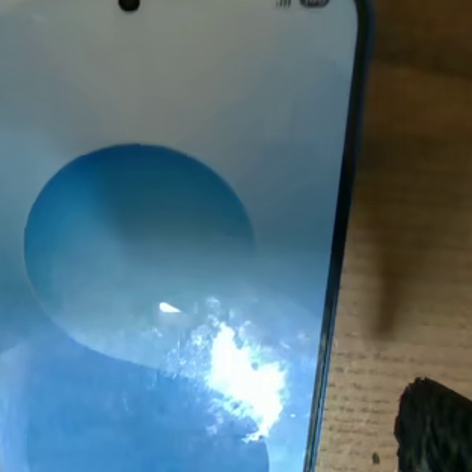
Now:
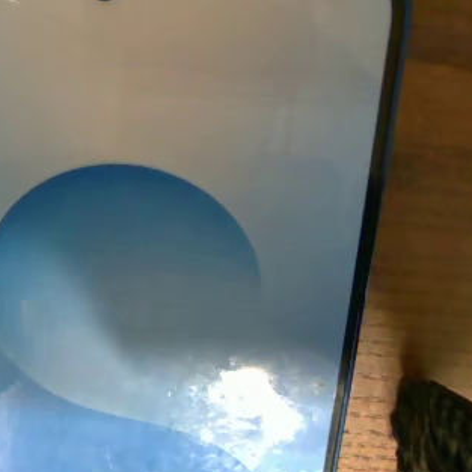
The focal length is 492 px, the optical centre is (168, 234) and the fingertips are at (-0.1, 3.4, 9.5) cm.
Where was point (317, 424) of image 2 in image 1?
[304, 370]
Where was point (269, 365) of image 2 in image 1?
[261, 319]
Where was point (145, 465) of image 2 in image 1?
[156, 408]
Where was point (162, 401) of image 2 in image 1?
[172, 350]
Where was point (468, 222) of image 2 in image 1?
[430, 198]
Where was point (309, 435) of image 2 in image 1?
[297, 379]
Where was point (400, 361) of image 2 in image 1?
[376, 320]
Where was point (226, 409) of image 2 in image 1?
[227, 357]
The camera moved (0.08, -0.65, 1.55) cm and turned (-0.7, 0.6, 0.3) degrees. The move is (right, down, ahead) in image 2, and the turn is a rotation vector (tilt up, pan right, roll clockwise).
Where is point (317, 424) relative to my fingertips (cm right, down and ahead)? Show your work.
In image 1: (304, 370)
Lens distortion: small
Without the rotation = (304, 370) rotated by (0.7, -0.6, -0.3) degrees = (299, 362)
Shift in y = 362 - 424 = -62 px
Pixels from centre = 362 - 234 = 128 px
Depth = (focal length * move down - pixels from centre * move ahead) / shift = (492 * (-0.65) - 128 * 1.55) / (-62) = (-319.8 - 198.4) / (-62) = -518.2 / (-62) = 8.4 cm
Right of the camera = (x - centre x) * depth / focal length = (317 - 168) * 8.4 / 492 = 2.5 cm
Down from the camera = (y - centre y) * depth / focal length = (424 - 234) * 8.4 / 492 = 3.2 cm
Offset = (right, down, depth) - fingertips = (2.5, 3.2, 8.4) - (-0.1, 3.4, 9.5) = (2.6, -0.2, -1.1) cm
Between the fingers? maybe
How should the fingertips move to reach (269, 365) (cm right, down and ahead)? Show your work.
In image 1: (261, 319)
Lens distortion: small
Without the rotation = (261, 319) rotated by (0.7, -0.6, -0.3) degrees = (256, 312)
Shift in y = 312 - 365 = -53 px
Pixels from centre = 312 - 234 = 78 px
Depth = (focal length * move down - pixels from centre * move ahead) / shift = (492 * (-0.65) - 78 * 1.55) / (-53) = (-319.8 - 120.9) / (-53) = -440.7 / (-53) = 8.3 cm
Right of the camera = (x - centre x) * depth / focal length = (269 - 168) * 8.3 / 492 = 1.7 cm
Down from the camera = (y - centre y) * depth / focal length = (365 - 234) * 8.3 / 492 = 2.2 cm
Offset = (right, down, depth) - fingertips = (1.7, 2.2, 8.3) - (-0.1, 3.4, 9.5) = (1.8, -1.2, -1.2) cm
Between the fingers? maybe
